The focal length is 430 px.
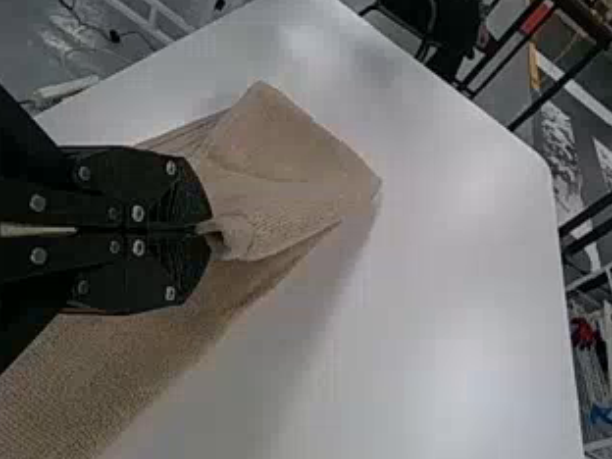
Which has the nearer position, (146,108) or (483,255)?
(146,108)

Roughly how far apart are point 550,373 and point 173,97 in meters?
0.50

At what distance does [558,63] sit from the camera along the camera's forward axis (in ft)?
16.11

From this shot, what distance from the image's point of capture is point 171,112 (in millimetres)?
428

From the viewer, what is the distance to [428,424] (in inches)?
13.80

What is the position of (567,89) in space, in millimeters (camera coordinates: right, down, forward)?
(3026, -1628, 4578)

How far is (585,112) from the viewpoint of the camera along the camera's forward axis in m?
4.33

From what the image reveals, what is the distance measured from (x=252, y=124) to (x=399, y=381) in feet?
0.92

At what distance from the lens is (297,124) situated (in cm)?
46.5

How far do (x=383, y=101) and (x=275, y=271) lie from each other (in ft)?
1.24

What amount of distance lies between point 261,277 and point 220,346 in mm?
64

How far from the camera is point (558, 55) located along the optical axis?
16.285ft

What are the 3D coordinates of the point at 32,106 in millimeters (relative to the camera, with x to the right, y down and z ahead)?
(-799, -362, 1344)

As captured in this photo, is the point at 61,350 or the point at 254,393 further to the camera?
the point at 254,393

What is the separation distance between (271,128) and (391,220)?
166mm

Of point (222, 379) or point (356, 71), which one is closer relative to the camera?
point (222, 379)

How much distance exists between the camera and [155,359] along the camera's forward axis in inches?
11.38

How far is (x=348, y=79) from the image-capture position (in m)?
0.62

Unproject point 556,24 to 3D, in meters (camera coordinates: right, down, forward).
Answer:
(3.421, -2.818, 5.426)

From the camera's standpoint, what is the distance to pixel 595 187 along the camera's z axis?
125.90 inches

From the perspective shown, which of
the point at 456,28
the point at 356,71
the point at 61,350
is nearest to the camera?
the point at 61,350

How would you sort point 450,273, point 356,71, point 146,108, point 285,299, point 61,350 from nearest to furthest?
point 61,350 → point 285,299 → point 146,108 → point 450,273 → point 356,71

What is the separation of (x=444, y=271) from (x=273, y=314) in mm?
220
